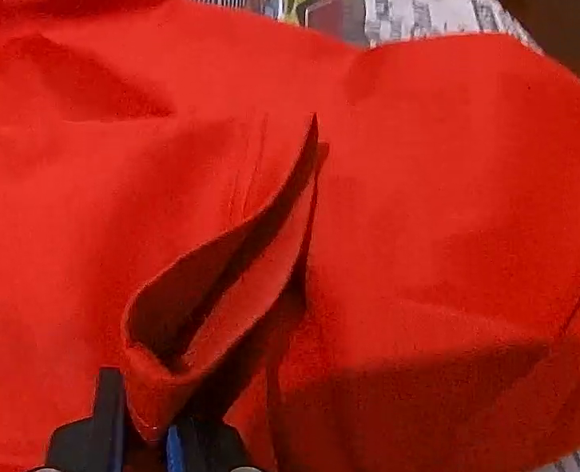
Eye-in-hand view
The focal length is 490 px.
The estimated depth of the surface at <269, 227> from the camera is 138 mm.
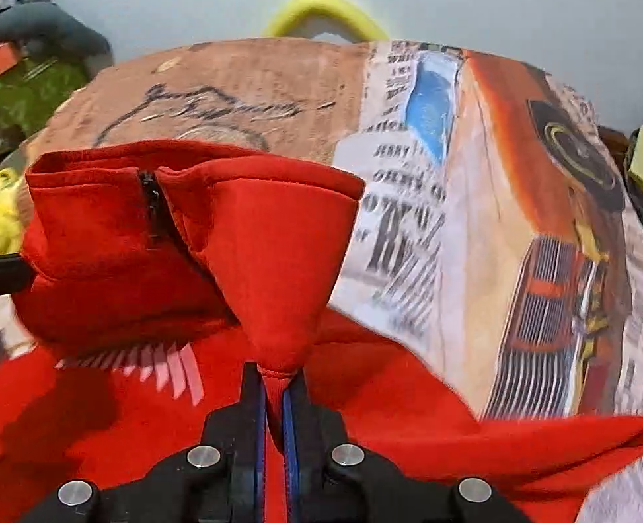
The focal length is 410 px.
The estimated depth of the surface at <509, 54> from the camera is 970 mm.
